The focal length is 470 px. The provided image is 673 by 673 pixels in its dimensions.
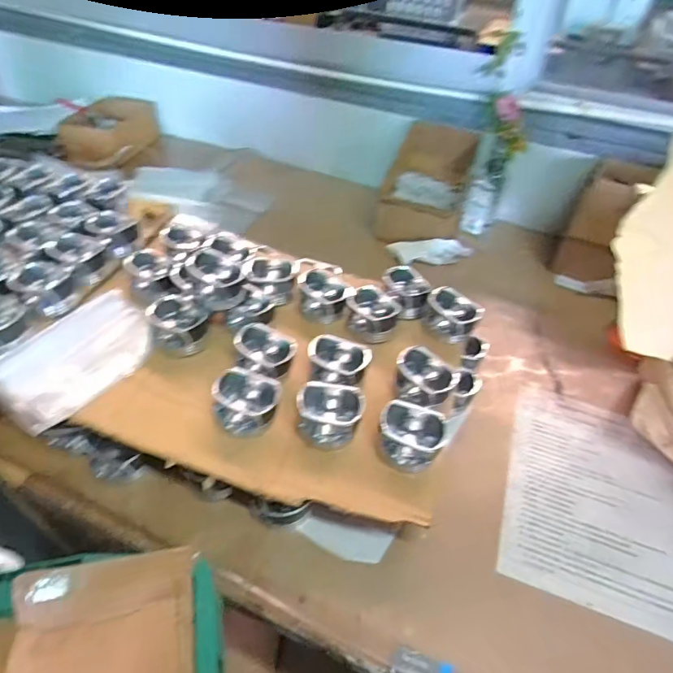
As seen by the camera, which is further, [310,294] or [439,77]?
[439,77]

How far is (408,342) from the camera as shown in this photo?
669 mm

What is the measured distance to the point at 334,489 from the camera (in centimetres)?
50.5

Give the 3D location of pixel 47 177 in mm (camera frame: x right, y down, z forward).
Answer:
(-521, -287, 840)

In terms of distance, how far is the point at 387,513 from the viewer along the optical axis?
493mm

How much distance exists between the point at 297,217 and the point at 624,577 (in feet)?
2.569

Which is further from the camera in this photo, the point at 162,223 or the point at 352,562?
the point at 162,223

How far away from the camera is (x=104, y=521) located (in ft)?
1.763

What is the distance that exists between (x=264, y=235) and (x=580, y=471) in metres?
0.709

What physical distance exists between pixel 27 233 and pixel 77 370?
266 millimetres

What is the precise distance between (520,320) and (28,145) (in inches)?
44.58

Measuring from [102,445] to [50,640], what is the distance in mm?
210

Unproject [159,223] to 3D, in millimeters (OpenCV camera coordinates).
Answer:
(-312, -199, 823)

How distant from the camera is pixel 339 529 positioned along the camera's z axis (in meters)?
0.548

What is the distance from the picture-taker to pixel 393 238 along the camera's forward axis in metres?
0.888

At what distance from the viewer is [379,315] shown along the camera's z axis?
661mm

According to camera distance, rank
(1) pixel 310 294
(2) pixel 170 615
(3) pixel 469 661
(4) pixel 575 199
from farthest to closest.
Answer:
(4) pixel 575 199
(1) pixel 310 294
(3) pixel 469 661
(2) pixel 170 615

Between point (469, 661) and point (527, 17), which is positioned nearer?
point (469, 661)

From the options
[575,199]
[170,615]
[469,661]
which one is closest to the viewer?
[170,615]

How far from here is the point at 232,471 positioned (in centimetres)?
51.7

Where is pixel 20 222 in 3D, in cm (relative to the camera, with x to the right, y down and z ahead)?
(-49.2, -17.8, 72.6)

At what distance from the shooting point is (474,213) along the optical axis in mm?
926

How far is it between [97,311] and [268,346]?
252mm
